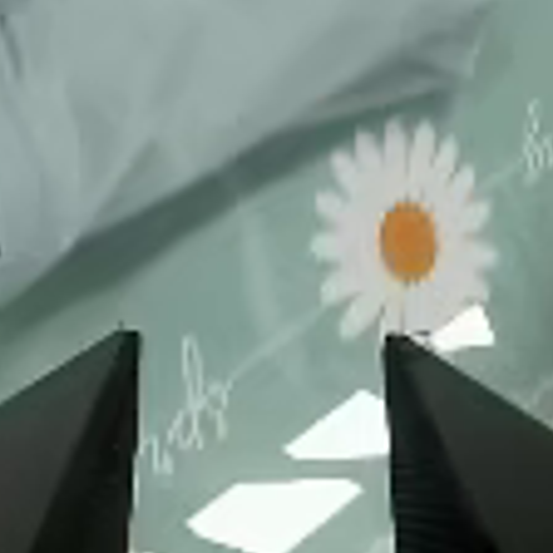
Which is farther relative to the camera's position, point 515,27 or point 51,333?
point 515,27

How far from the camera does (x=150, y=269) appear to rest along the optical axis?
1.510 feet

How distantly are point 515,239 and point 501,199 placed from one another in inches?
0.88

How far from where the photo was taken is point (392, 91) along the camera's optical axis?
547 mm

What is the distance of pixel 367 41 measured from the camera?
538mm

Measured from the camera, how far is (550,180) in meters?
0.619

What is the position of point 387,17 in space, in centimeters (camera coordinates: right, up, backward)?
(5.2, 12.1, -54.7)

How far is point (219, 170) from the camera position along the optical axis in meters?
0.483

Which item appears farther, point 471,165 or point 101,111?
point 471,165

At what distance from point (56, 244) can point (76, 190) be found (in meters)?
0.027

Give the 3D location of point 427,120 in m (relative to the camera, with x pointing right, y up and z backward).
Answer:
(0.072, 0.074, -0.561)

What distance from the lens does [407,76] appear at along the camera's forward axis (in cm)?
55.3

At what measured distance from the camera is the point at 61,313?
0.435 metres

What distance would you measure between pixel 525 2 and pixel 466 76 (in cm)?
6.6

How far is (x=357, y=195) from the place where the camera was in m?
0.531

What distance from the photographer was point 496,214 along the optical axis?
590 mm

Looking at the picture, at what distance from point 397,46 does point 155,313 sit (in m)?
0.183

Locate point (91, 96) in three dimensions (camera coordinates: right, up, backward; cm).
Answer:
(-7.0, 6.8, -44.6)

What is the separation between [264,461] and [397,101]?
0.583 ft

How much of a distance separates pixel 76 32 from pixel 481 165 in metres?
0.229
